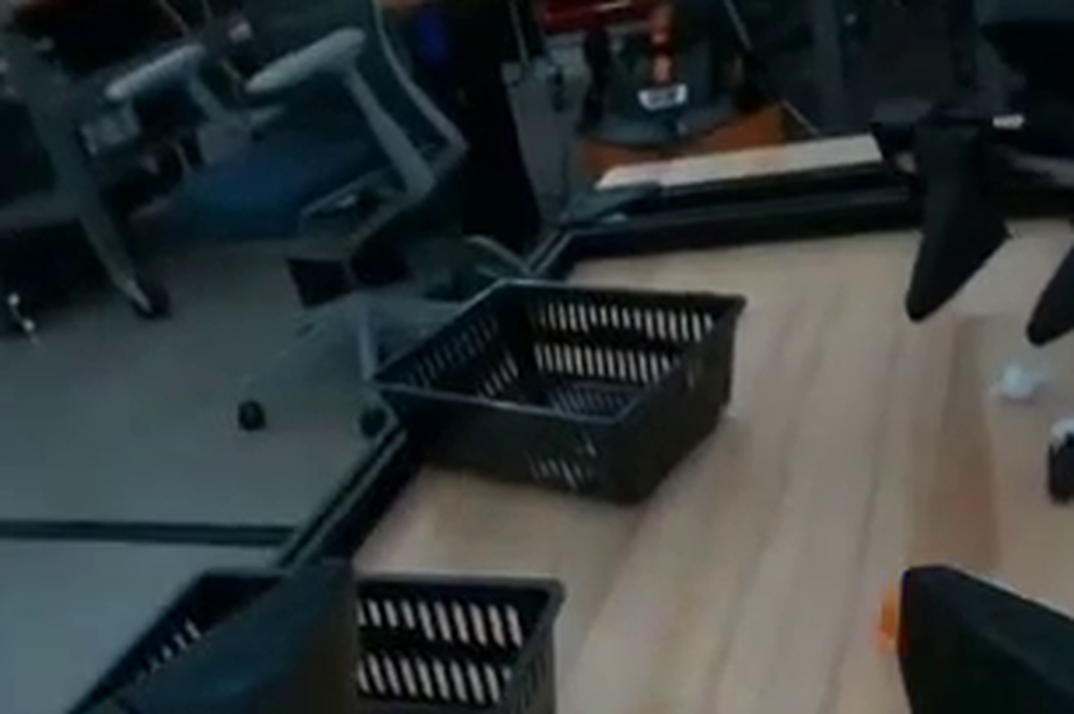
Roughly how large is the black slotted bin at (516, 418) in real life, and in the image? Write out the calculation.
Real size ≈ 16.8 cm
Edges: (376, 379), (725, 402)
Apparent size = √((725 - 376)² + (402 - 379)²) = 350 px
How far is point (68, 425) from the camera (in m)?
2.964
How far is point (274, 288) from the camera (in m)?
3.470
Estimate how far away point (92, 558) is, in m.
2.309
